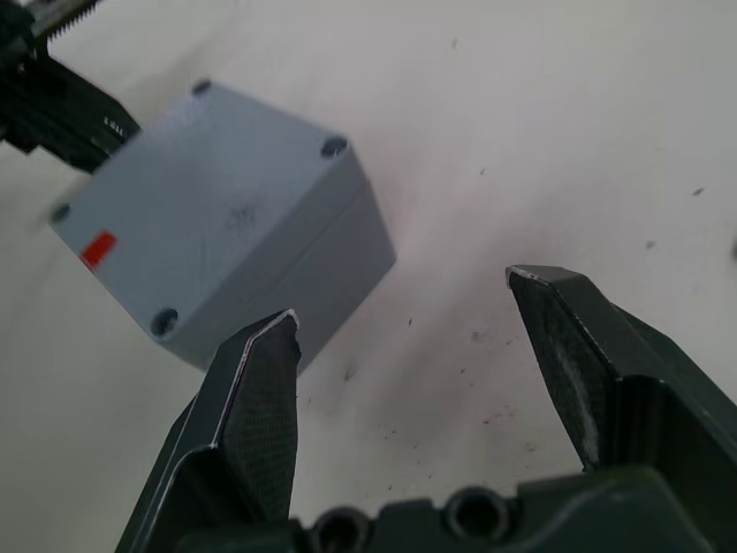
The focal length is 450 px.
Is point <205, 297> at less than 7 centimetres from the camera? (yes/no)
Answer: No.
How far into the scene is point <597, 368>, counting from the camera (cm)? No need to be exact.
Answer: 7 centimetres.
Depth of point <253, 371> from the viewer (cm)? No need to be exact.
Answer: 8 centimetres.
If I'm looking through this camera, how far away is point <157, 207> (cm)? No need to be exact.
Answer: 12 centimetres.
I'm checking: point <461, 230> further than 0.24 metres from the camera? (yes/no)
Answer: No.
